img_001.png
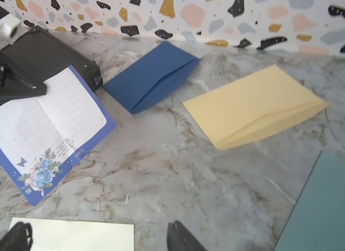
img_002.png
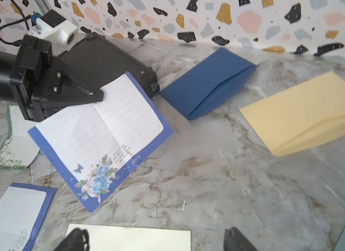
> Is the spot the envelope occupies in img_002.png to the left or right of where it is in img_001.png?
right
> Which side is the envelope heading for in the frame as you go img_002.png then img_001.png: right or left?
left
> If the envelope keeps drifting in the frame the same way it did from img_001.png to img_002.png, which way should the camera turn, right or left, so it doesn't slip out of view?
right
